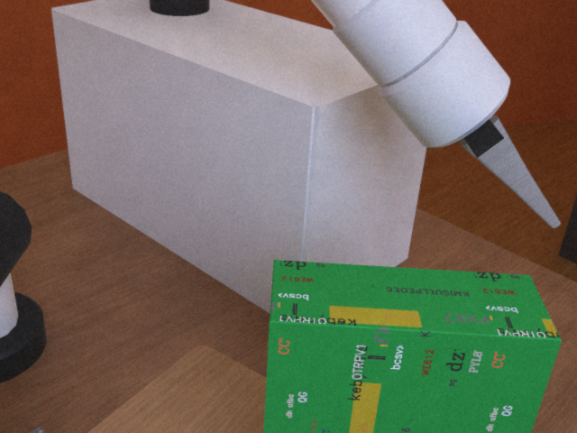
(1) Straight-line distance, pixel (156,133) to pixel (403,130) in millimeters? Tell me briefly.
Solution: About 277 mm apart.
(2) In this image, which is closer: pixel (8,382) or pixel (156,133)? Tell me briefly.
Solution: That would be pixel (8,382).
(3) Calculate the distance from pixel (386,139) to pixel (23,285). Use millimeters. Tell me briefly.
Solution: Best guess: 435 mm.
(4) how far away is pixel (217,207) from the camera in this shot
Use millimeters. Tell me briefly.
Solution: 750 mm from the camera.
(5) Relative to the camera, is pixel (449,115) nearer than pixel (23,285)? Return a boolean.
Solution: true
(6) Checking: how far is pixel (403,130) from my camera right now in millimeters? Tell me briefly.
Solution: Maybe 731 mm.
(7) Let me know the depth of pixel (386,139). Use millimeters. Tell me briefly.
Solution: It's 711 mm away.
